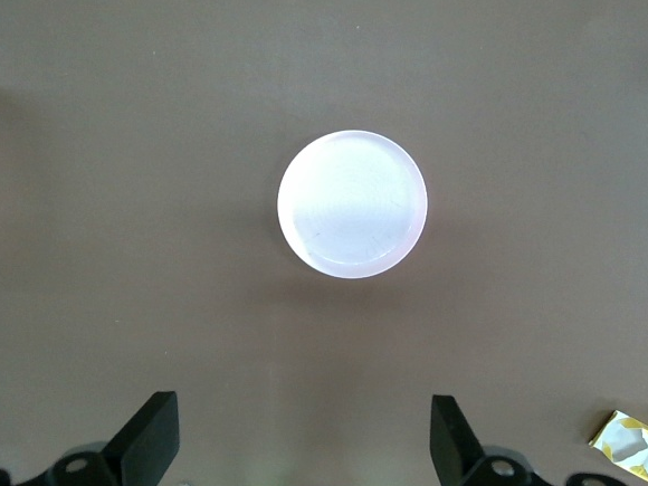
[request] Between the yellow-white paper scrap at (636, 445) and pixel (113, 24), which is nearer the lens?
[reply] Pixel (113, 24).
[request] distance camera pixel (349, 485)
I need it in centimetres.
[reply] About 65.5 cm.
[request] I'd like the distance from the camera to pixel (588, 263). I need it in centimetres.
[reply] About 56.2 cm.
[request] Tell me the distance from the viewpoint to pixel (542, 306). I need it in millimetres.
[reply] About 579 mm.
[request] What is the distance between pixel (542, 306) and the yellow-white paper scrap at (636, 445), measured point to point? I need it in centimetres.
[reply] About 26.7 cm.
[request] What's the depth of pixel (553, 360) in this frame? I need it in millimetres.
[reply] About 598 mm.
